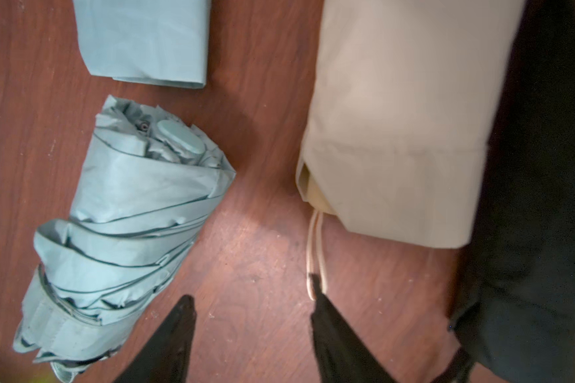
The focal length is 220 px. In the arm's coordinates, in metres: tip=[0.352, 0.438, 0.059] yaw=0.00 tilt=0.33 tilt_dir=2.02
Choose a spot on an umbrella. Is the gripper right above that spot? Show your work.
Umbrella: at (156, 175)
Going straight down, the gripper lands at: (270, 258)
Gap right in the image ≈ -0.038 m
Gap up in the image ≈ 0.054 m
Image right, in the arm's axes = (cos(yaw), sin(yaw)) = (cos(0.00), sin(0.00)) = (1.000, 0.000)
Image up, in the arm's axes = (-sin(yaw), cos(yaw)) = (0.000, 1.000)
Move = gap right × image right + gap up × image up = -0.038 × (1.000, 0.000) + 0.054 × (0.000, 1.000) = (-0.038, 0.054) m
New position = tip + move = (0.352, 0.438) + (-0.038, 0.054) = (0.314, 0.492) m
Distance to move = √((-0.038)² + 0.054²) = 0.066 m
Lined up (within 0.02 m)? 0.066 ≥ 0.02, so no
